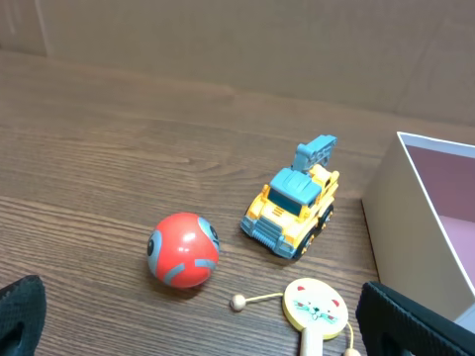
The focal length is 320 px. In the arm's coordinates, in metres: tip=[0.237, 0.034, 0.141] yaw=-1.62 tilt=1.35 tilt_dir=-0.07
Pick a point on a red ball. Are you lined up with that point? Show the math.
Red ball: at (184, 237)
Going straight down, the gripper lands: below the picture
Offset right in the picture ≈ -0.003 m
Offset up in the picture ≈ 0.106 m
Picture right, in the arm's axes = (cos(yaw), sin(yaw)) = (cos(-1.62), sin(-1.62)) = (-0.049, -0.999)
Picture up, in the arm's axes = (-sin(yaw), cos(yaw)) = (0.999, -0.049)
Move = offset right × picture right + offset up × picture up = -0.003 × (-0.049, -0.999) + 0.106 × (0.999, -0.049) = (0.106, -0.002) m
Goal = tip + move = (0.237, 0.034) + (0.106, -0.002) = (0.343, 0.032) m
Distance to move = √(0.106² + (-0.002)²) = 0.106 m
Lined up (within 0.02 m)? 0.106 ≥ 0.02, so no
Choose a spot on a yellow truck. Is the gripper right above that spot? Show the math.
Yellow truck: at (289, 212)
Going straight down, the gripper lands: below the picture
Offset right in the picture ≈ 0.087 m
Offset up in the picture ≈ 0.150 m
Picture right, in the arm's axes = (cos(yaw), sin(yaw)) = (cos(-1.62), sin(-1.62)) = (-0.049, -0.999)
Picture up, in the arm's axes = (-sin(yaw), cos(yaw)) = (0.999, -0.049)
Move = offset right × picture right + offset up × picture up = 0.087 × (-0.049, -0.999) + 0.150 × (0.999, -0.049) = (0.146, -0.094) m
Goal = tip + move = (0.237, 0.034) + (0.146, -0.094) = (0.383, -0.060) m
Distance to move = √(0.146² + (-0.094)²) = 0.174 m
Lined up (within 0.02 m)? 0.174 ≥ 0.02, so no
